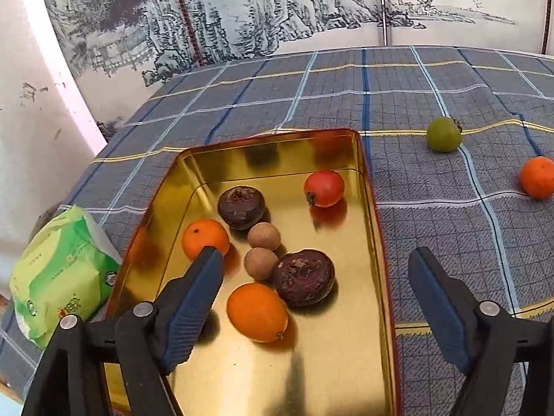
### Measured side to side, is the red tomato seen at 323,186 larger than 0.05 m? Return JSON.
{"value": false}

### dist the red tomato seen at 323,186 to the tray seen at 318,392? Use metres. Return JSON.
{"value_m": 0.155}

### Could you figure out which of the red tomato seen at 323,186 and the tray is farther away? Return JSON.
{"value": "red tomato"}

